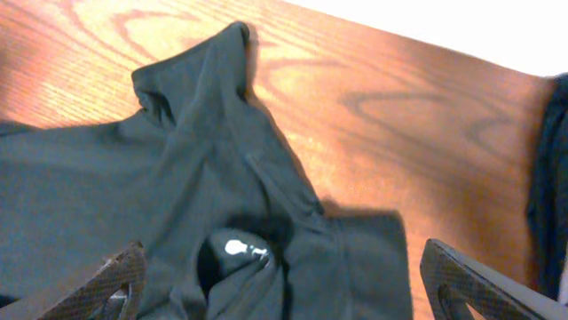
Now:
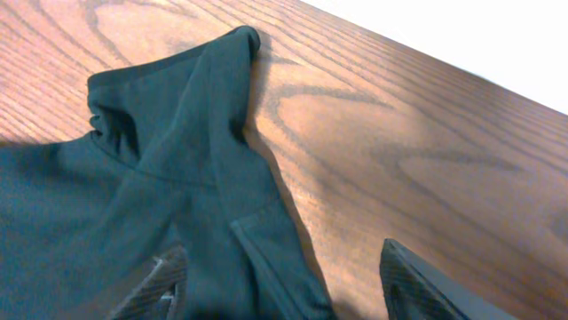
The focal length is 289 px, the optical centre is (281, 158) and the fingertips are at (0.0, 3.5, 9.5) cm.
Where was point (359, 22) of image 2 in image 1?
[320, 9]
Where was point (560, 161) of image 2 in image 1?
[471, 90]
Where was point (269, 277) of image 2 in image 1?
[274, 188]
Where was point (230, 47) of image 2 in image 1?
[228, 38]
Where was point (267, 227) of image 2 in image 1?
[270, 157]
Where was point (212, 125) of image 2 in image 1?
[224, 95]
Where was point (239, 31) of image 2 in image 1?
[233, 26]
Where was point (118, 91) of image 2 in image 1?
[153, 79]
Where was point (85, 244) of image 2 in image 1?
[148, 184]
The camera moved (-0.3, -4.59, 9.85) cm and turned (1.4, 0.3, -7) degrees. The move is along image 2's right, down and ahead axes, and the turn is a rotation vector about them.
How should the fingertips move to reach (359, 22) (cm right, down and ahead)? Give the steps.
In image 1: (320, 9)
Lens distortion: small
Corrected for the turn = (320, 9) rotated by (-1.4, -0.3, 7) degrees = (335, 24)
Shift in x = 335 - 359 = -24 px
Pixels from centre = 335 - 281 = 54 px
Depth = (focal length * move right - pixels from centre * move ahead) / shift = (289 * (-0.3) - 54 * 9.85) / (-24) = (-86.7 - 531.9) / (-24) = -618.6 / (-24) = 25.8 cm
Right of the camera = (x - centre x) * depth / focal length = (359 - 281) * 25.8 / 289 = 7.0 cm
Down from the camera = (y - centre y) * depth / focal length = (22 - 158) * 25.8 / 289 = -12.1 cm
Offset = (right, down, depth) - fingertips = (7.0, -12.1, 25.8) - (0.0, 3.5, 9.5) = (7.0, -15.6, 16.3) cm
If I closed now, would that point be between the fingertips? no
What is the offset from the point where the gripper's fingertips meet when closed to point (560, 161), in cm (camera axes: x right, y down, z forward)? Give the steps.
In image 1: (471, 90)
Lens distortion: small
Corrected for the turn = (471, 90) rotated by (-1.4, -0.3, 7) degrees = (474, 121)
Shift in x = 474 - 560 = -86 px
Pixels from centre = 474 - 281 = 193 px
Depth = (focal length * move right - pixels from centre * move ahead) / shift = (289 * (-0.3) - 193 * 9.85) / (-86) = (-86.7 - 1901.05) / (-86) = -1987.75 / (-86) = 23.1 cm
Right of the camera ~ 22.6 cm
Down from the camera ~ 0.2 cm
Offset = (right, down, depth) - fingertips = (22.6, 0.2, 23.1) - (0.0, 3.5, 9.5) = (22.6, -3.3, 13.6) cm
If I closed now, would that point be between the fingertips? no
